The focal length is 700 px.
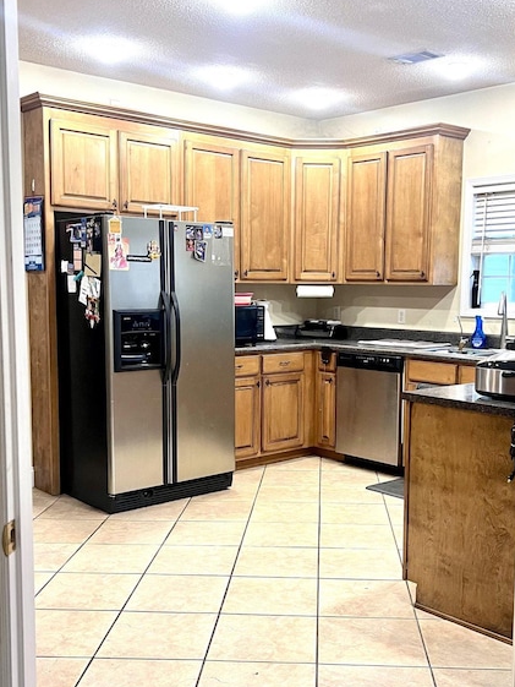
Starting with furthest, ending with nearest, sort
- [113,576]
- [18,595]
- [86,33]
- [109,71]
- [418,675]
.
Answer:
[109,71] > [86,33] > [113,576] > [418,675] > [18,595]

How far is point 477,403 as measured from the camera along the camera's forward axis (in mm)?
2689

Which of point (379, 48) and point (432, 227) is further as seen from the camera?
point (432, 227)

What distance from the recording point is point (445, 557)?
9.35 feet

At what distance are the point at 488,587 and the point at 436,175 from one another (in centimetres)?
319

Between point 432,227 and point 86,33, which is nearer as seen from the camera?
point 86,33

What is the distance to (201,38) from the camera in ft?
13.4

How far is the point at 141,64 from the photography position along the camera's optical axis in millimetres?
4641

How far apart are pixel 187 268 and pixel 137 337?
1.80 ft

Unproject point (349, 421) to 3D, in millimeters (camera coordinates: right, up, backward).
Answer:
(695, -593, -5249)

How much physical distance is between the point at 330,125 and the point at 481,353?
2.64 meters

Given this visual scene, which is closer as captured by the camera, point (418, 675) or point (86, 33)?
point (418, 675)

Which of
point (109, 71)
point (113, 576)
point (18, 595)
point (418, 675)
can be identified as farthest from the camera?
point (109, 71)

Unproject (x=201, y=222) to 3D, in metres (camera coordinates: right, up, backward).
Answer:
(-0.40, 0.87, -5.08)

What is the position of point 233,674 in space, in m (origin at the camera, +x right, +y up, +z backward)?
(-0.09, -1.17, -2.46)

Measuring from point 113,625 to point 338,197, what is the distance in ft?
12.5

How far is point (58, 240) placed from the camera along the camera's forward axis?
14.5ft

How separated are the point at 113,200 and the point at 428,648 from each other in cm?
332

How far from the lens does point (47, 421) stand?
14.9ft

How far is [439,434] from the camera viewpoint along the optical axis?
2.86 metres

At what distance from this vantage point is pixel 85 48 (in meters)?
4.36

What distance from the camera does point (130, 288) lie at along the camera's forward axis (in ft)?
13.8

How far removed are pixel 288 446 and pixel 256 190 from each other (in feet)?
6.54
